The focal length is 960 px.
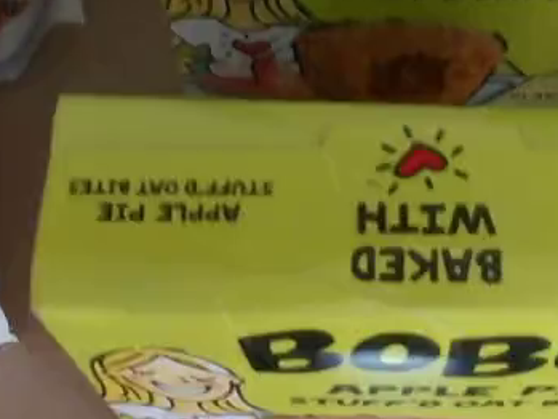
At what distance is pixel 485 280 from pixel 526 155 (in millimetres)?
27

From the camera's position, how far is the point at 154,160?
19.5cm

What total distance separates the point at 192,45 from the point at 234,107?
11.6 cm

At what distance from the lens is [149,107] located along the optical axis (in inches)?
7.96

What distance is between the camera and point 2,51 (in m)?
0.361

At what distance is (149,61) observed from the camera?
37.8 centimetres

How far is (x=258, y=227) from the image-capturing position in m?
0.189

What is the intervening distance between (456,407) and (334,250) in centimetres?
7.4

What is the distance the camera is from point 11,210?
35.8 cm

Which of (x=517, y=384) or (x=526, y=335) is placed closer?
(x=526, y=335)

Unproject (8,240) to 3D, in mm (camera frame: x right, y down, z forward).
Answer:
(-100, 11, 354)

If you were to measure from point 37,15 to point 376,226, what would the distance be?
0.218 meters

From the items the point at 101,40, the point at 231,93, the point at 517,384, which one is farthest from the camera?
the point at 101,40

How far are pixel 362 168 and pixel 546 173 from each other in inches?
1.41

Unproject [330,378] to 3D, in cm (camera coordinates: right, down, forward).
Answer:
(1.2, 3.8, 21.6)

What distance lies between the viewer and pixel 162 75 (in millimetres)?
376

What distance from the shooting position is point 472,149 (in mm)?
193

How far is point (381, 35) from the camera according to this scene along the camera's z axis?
0.298 meters

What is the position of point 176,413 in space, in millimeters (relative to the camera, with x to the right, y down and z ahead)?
(-28, 55, 258)

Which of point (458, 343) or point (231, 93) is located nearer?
point (458, 343)

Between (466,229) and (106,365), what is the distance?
0.089 metres

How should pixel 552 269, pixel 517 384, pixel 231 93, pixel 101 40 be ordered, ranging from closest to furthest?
pixel 552 269, pixel 517 384, pixel 231 93, pixel 101 40

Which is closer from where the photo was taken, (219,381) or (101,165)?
(101,165)
